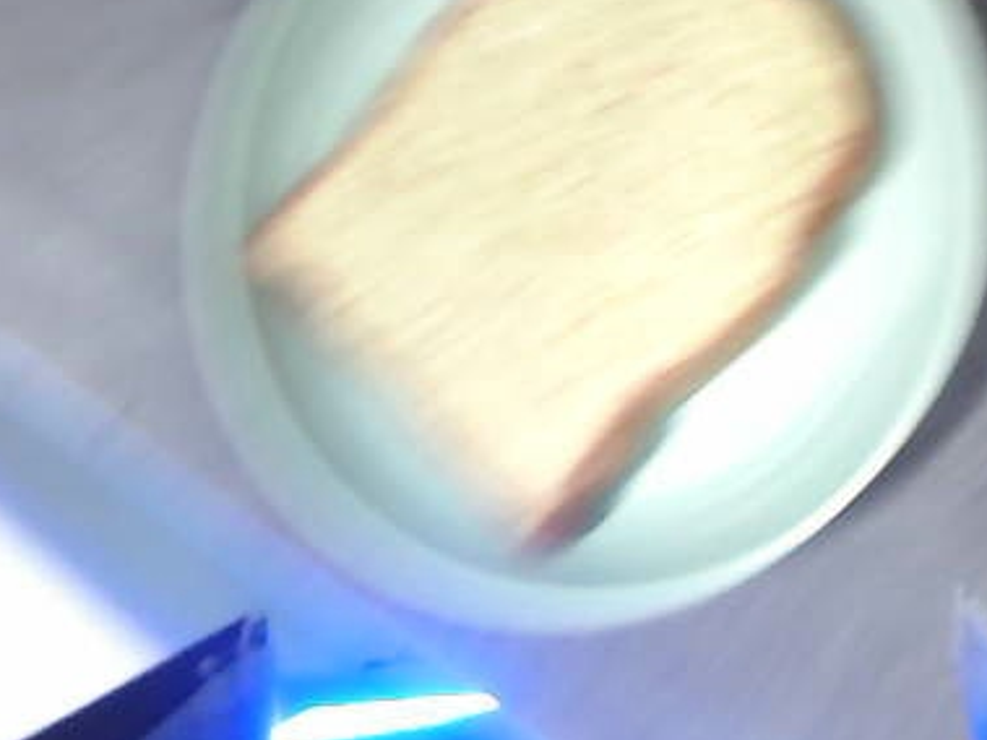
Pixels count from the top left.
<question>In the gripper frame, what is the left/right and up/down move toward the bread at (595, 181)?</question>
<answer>Left by 0.7 centimeters, up by 2.4 centimeters.</answer>
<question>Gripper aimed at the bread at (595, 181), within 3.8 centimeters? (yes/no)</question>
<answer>Yes.</answer>
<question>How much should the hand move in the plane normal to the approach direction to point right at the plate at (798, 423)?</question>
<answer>Right by 4.2 centimeters, down by 3.0 centimeters.</answer>
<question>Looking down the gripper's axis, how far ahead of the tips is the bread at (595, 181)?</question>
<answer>About 16.9 centimeters.</answer>
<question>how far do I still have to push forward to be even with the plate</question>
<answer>About 14.5 centimeters.</answer>
